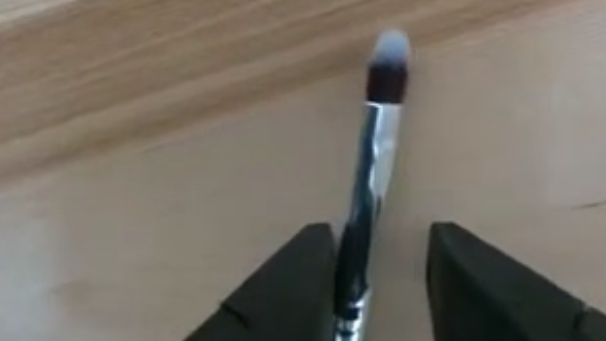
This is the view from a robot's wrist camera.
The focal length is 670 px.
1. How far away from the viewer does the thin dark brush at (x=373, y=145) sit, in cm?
Approx. 11.1 centimeters
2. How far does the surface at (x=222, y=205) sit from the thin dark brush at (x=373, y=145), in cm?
Approx. 2.8 centimeters
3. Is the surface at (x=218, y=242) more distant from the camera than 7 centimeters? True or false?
True
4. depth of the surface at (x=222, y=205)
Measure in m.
Approx. 0.117 meters
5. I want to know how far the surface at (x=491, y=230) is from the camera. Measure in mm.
Approx. 113 millimeters
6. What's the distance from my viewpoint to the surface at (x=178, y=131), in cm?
Approx. 11.5 centimeters
